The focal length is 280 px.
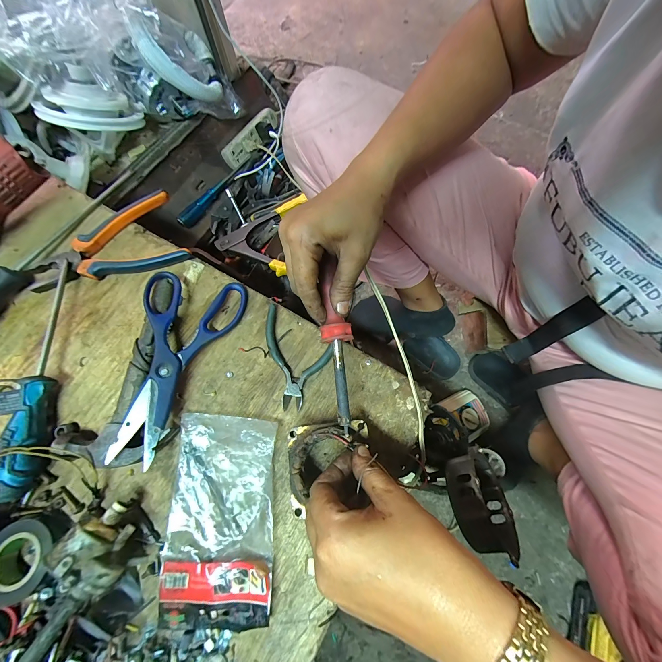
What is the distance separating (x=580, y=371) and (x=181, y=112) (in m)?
0.823

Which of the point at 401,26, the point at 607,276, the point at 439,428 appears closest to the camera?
the point at 607,276

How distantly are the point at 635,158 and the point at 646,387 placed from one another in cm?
23.3

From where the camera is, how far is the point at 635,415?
273 millimetres

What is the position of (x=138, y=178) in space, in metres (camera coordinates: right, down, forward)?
(-0.384, -0.303, 0.565)

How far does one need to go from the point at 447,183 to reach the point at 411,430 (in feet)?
0.908

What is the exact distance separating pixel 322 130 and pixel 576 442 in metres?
0.422

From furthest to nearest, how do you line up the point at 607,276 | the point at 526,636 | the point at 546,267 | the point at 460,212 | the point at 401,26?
1. the point at 401,26
2. the point at 460,212
3. the point at 546,267
4. the point at 607,276
5. the point at 526,636

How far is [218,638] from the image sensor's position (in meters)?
0.243

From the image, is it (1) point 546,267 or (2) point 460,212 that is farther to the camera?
(2) point 460,212

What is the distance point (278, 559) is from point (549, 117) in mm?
1241

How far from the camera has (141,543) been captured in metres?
0.265

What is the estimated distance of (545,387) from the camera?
36.5cm

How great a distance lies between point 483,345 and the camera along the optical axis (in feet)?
1.838

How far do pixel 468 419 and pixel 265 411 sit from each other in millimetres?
417

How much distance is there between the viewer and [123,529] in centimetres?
24.7

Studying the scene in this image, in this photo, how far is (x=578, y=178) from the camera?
0.204 m

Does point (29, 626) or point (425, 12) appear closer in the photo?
point (29, 626)

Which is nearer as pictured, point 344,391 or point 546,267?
point 344,391

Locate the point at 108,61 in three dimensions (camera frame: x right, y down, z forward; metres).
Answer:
(-0.381, -0.461, 0.485)

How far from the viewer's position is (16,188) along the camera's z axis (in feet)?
1.095

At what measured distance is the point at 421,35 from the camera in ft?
3.216

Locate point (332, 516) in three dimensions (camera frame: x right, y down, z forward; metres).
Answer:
(0.001, 0.113, 0.173)
